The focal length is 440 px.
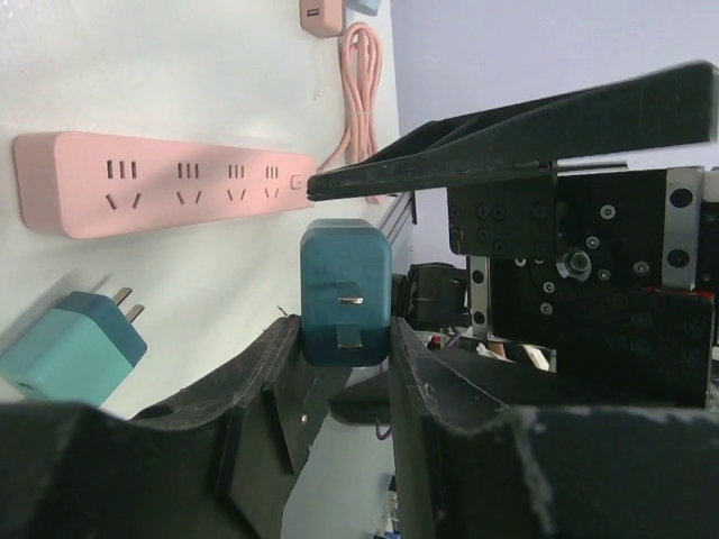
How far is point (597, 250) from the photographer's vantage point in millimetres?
165

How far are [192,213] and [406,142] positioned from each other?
0.132m

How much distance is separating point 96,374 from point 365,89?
1.322 ft

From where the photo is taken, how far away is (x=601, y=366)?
0.166 meters

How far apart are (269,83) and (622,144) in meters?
0.291

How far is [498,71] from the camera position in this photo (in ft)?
2.139

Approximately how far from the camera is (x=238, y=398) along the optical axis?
0.078 metres

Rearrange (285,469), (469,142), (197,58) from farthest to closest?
(197,58), (469,142), (285,469)

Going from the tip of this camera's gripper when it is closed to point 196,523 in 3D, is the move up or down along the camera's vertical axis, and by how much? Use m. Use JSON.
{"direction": "down", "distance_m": 0.020}

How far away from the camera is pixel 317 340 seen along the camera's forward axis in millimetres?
130

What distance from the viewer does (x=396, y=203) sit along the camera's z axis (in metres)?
0.719

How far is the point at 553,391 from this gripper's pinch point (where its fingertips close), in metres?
0.076

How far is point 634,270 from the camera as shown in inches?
6.18

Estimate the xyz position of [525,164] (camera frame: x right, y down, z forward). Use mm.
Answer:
(50, -34, 136)

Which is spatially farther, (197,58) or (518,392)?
(197,58)

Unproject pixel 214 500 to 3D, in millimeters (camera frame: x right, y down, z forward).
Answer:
(-22, 33, 64)

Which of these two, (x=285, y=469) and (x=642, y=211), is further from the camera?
(x=642, y=211)

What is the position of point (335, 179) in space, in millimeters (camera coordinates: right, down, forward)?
(-9, -30, 139)

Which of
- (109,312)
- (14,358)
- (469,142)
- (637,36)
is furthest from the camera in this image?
(637,36)

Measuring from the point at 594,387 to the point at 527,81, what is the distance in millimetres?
610

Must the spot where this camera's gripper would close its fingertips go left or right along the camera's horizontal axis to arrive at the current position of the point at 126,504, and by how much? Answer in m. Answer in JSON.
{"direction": "left", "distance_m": 0.021}

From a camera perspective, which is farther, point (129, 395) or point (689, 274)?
point (129, 395)

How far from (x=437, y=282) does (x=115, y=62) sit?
1.208ft

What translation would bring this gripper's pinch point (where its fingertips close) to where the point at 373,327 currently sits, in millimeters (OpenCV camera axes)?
(7, 0, -20)

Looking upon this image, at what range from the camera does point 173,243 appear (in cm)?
26.7

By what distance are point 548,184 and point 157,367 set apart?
235 mm

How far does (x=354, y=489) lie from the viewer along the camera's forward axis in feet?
2.110
